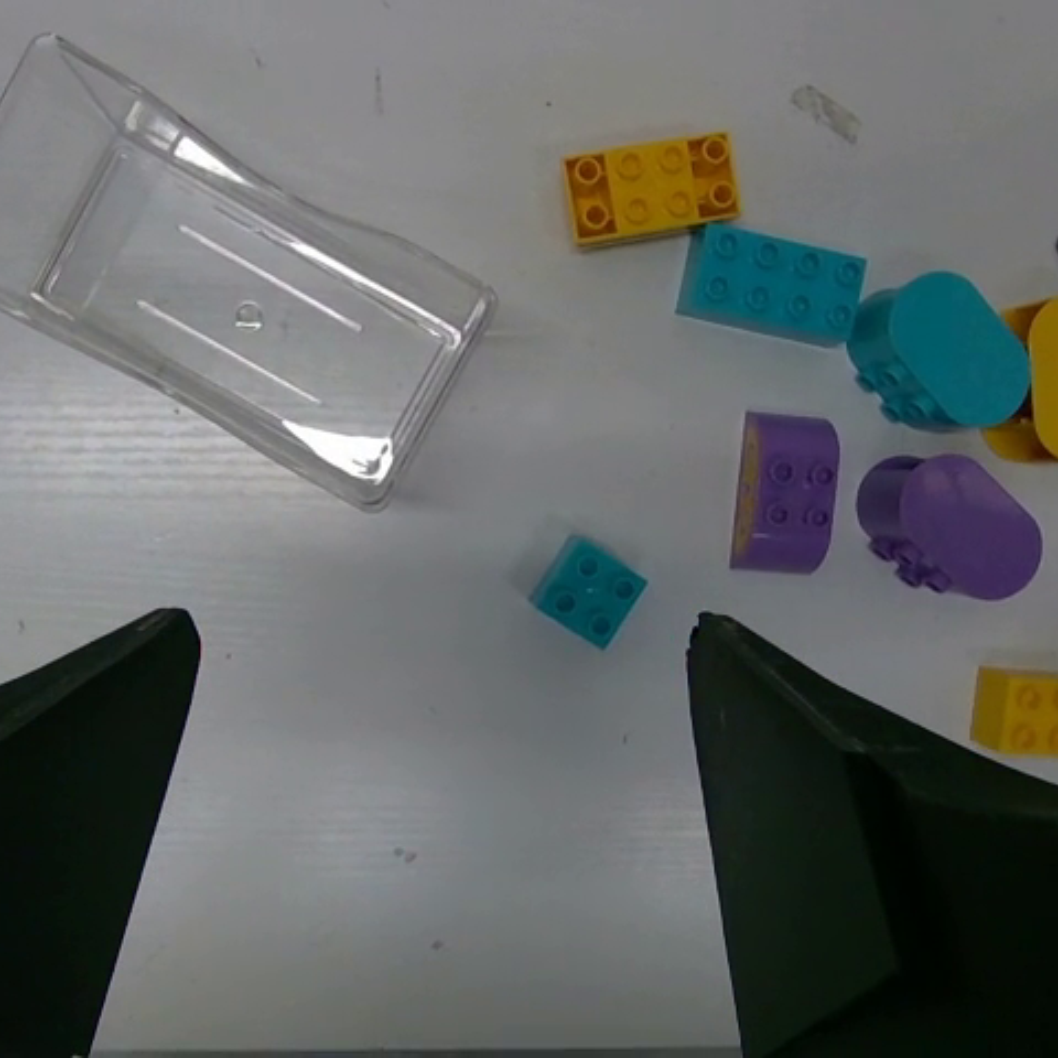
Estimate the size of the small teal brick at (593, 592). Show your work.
Physical size ≈ 3.4 cm
Edges: (550, 566), (627, 614)
Size in pixels = √((627 - 550)² + (614 - 566)²) = 91 px
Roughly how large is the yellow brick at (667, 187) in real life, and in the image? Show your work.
Physical size ≈ 6.3 cm
Edges: (568, 202), (734, 177)
Size in pixels = √((734 - 568)² + (202 - 177)²) = 168 px
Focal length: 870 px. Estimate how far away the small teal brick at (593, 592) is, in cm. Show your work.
Distance = focal length · physical size / size in pixels = 870 · 3.4 / 91 = 32.5 cm
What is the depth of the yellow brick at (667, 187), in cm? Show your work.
Distance = focal length · physical size / size in pixels = 870 · 6.3 / 168 = 32.6 cm
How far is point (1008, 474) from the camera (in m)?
0.351
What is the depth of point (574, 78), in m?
0.327
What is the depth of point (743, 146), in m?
0.334
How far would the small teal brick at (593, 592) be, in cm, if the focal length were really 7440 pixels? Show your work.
Distance = focal length · physical size / size in pixels = 7440 · 3.4 / 91 = 278.0 cm
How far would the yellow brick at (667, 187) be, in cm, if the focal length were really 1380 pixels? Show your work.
Distance = focal length · physical size / size in pixels = 1380 · 6.3 / 168 = 51.8 cm
